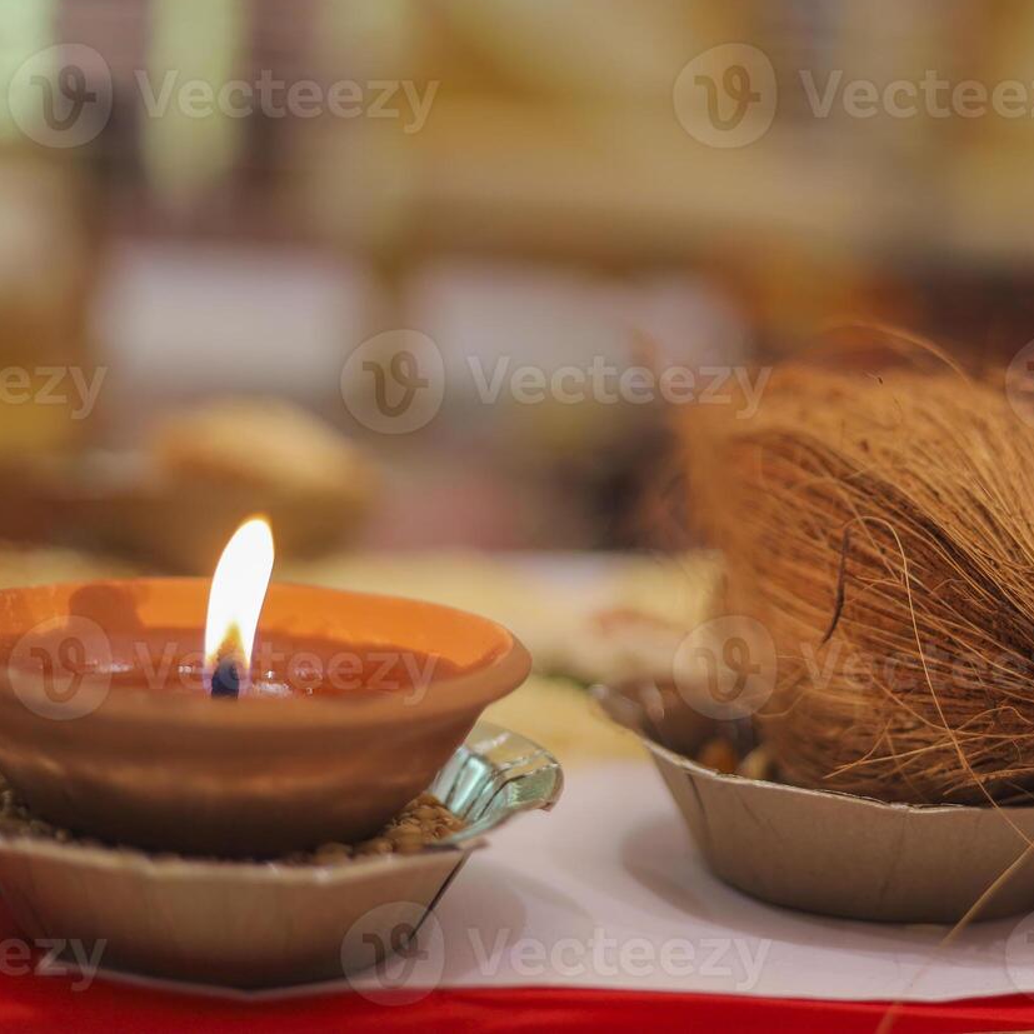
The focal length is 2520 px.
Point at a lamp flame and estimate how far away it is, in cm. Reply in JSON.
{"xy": [236, 600], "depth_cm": 49.5}
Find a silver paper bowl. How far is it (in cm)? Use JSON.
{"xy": [853, 830], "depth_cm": 51.7}
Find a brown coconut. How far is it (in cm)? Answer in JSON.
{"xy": [949, 590], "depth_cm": 53.6}
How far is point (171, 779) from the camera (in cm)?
46.2
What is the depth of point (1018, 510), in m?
0.545
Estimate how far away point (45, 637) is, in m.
0.502
